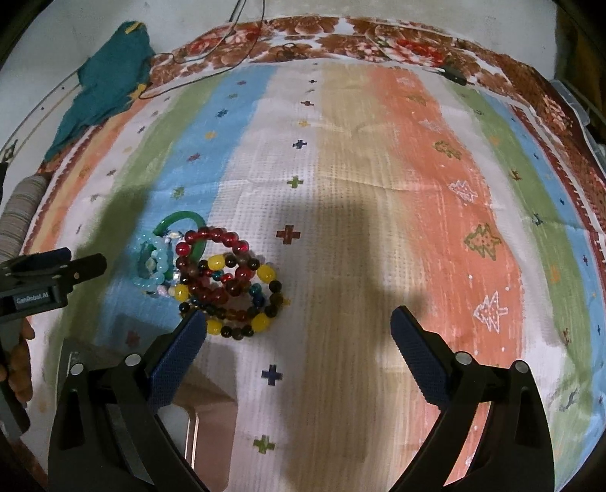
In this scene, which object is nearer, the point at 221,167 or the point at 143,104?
the point at 221,167

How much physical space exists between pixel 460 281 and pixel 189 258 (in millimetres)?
236

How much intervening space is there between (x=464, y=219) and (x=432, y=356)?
182mm

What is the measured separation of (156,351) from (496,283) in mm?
253

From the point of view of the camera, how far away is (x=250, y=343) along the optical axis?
0.162 meters

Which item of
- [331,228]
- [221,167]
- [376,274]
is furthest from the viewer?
[221,167]

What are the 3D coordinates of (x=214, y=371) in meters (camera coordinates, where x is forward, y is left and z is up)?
(0.154, 0.068, -0.097)

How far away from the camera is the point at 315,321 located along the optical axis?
0.541 ft

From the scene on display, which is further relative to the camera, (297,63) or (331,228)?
(297,63)

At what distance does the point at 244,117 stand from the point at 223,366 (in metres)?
0.321

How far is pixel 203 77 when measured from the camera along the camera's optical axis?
431mm

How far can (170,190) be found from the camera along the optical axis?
248 millimetres

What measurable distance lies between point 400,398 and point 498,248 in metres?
0.172

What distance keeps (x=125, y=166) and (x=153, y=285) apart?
0.251 meters

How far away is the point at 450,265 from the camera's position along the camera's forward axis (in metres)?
0.175

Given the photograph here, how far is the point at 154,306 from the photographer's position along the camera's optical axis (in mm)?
182

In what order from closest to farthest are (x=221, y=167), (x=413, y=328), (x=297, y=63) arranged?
(x=413, y=328), (x=221, y=167), (x=297, y=63)

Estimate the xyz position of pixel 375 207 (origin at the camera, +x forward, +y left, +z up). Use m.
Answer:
(0.204, -0.066, 0.035)

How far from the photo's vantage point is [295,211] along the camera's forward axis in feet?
0.689

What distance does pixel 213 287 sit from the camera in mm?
181

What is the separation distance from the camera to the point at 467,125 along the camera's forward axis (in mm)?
279

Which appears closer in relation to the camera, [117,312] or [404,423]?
[404,423]

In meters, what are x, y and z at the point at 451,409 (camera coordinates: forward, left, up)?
(0.043, -0.041, -0.045)
